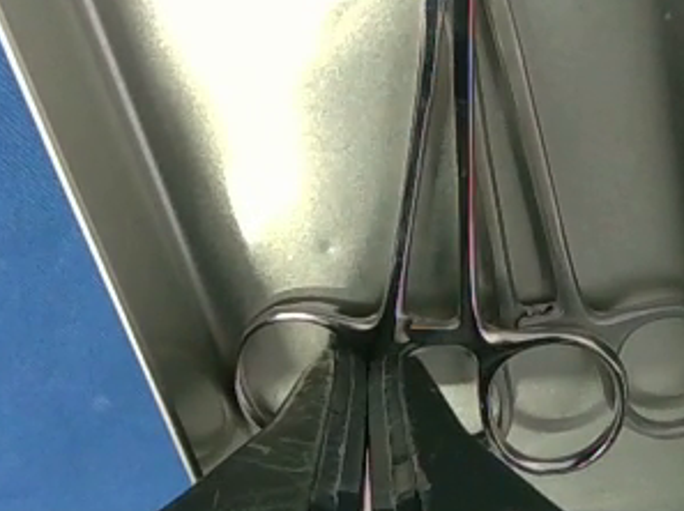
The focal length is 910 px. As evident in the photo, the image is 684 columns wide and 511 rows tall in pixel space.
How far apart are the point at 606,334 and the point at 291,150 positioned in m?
0.057

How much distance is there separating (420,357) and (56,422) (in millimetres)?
64

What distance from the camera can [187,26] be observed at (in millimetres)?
126

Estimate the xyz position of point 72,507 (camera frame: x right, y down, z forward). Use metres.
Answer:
(-0.049, 0.046, 0.166)

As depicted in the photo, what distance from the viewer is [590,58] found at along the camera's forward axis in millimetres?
126

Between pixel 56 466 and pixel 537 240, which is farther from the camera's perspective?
pixel 56 466

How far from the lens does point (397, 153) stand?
133 millimetres

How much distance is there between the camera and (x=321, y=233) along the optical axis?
14.0cm

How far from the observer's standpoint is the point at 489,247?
0.137 metres

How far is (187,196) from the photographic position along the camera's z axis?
13.8 centimetres

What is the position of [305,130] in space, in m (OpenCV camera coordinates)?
(-0.005, -0.018, 0.133)

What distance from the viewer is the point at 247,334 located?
0.473ft

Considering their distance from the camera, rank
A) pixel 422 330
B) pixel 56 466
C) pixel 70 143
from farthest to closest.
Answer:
pixel 56 466 > pixel 422 330 > pixel 70 143

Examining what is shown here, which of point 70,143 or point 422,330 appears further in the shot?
point 422,330

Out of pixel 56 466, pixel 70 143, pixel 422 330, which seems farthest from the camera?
pixel 56 466

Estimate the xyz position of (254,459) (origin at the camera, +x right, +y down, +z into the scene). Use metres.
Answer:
(-0.009, 0.021, 0.096)

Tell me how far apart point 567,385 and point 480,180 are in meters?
0.040

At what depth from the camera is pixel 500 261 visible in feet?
0.453

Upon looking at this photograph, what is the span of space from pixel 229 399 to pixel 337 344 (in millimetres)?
21

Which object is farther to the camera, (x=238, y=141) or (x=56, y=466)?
(x=56, y=466)

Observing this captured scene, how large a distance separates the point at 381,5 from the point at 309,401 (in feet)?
0.178

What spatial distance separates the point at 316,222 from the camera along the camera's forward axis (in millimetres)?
139
